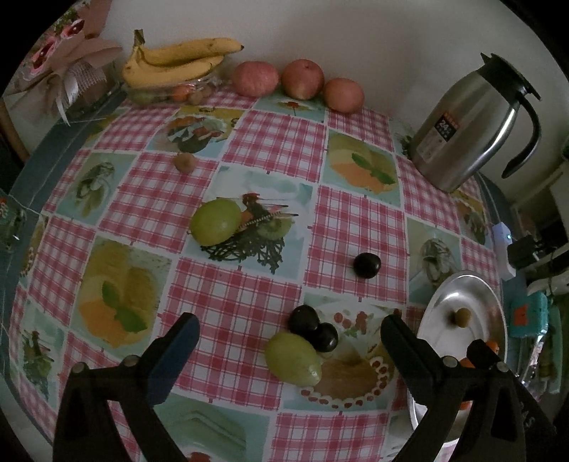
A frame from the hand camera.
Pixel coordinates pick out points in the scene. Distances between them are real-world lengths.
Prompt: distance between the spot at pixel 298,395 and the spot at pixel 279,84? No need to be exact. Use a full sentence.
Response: Measured point to point, the spot at pixel 298,395 and the spot at pixel 279,84 are 19 inches apart.

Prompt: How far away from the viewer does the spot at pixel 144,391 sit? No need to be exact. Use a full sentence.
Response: In this image, the depth of the spot at pixel 144,391 is roughly 2 inches.

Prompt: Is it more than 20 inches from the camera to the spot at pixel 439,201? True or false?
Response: False.

